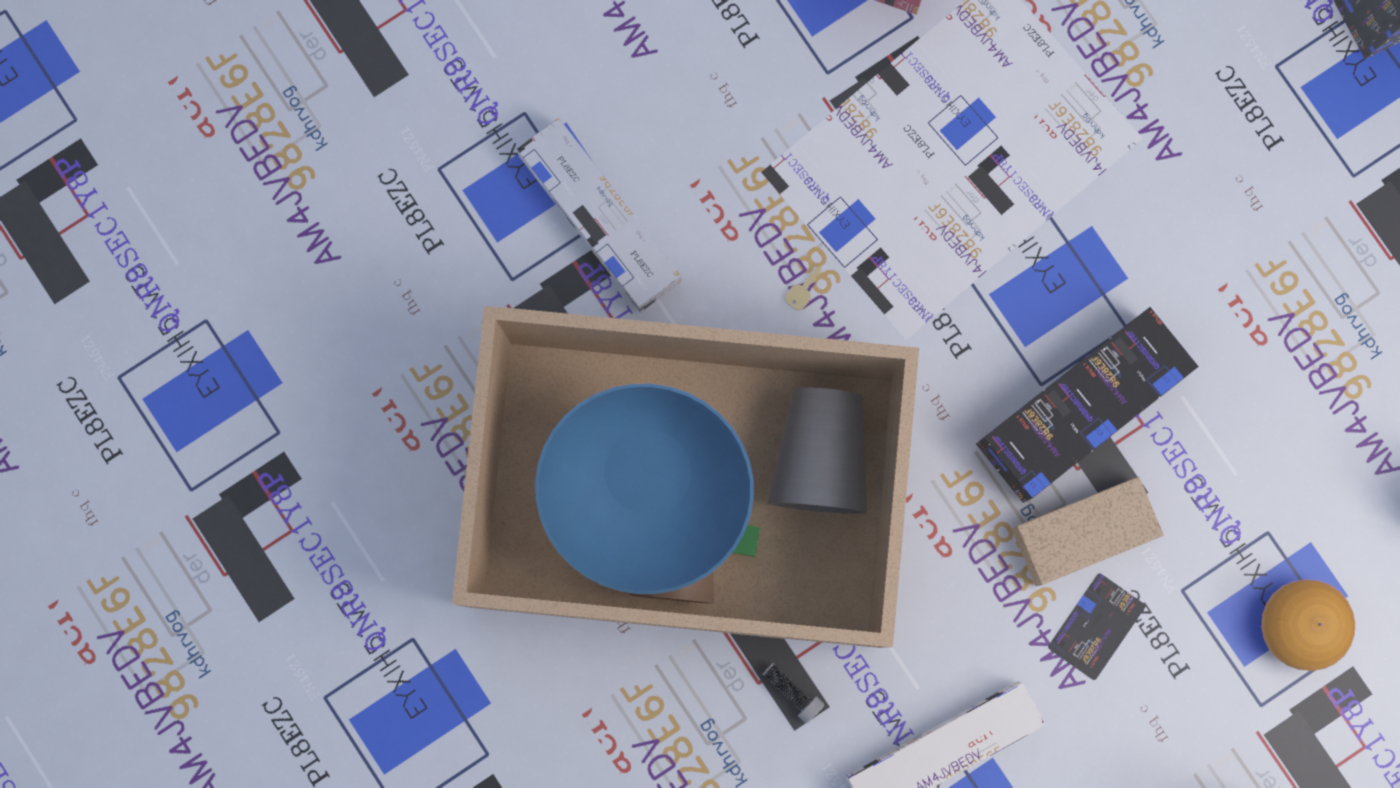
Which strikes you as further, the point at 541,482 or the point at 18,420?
the point at 18,420

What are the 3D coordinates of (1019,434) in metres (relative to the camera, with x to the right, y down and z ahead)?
(0.290, 0.037, 2.189)

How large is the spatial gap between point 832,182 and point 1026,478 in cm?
33.9

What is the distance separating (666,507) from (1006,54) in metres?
0.547

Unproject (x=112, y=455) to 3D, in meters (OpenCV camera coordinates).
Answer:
(-0.550, 0.058, 2.257)

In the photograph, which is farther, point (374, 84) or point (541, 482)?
point (374, 84)

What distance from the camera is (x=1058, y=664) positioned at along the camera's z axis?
223.4 centimetres

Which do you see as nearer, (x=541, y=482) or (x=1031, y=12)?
(x=541, y=482)

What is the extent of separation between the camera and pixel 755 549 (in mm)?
2228

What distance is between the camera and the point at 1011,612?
7.346 feet

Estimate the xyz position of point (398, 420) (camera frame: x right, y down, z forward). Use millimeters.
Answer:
(-282, 25, 2260)

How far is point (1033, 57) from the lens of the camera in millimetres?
2295

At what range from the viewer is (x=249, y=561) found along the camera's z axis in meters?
2.246

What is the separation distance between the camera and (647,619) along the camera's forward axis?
2070mm

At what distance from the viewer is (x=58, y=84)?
7.531 feet

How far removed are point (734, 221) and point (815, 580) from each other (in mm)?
346

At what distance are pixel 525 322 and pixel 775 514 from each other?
1.046ft

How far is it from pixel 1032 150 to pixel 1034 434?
28.4cm

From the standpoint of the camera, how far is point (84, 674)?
2.236 metres

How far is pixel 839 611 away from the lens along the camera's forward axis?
7.338 feet

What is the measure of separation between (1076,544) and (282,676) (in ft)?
2.432
